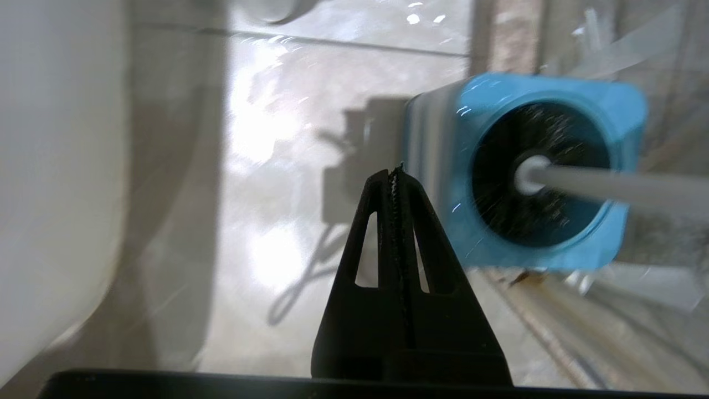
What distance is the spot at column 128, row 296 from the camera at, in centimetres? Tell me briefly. Around 32.9 centimeters.
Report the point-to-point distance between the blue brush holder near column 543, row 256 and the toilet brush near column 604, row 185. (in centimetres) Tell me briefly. roughly 5.5 centimeters
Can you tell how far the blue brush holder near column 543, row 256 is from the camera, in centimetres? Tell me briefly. Looks like 17.5 centimeters.
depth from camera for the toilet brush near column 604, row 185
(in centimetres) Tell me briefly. 13.2 centimeters from the camera.
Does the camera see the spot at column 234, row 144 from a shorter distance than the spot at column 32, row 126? no
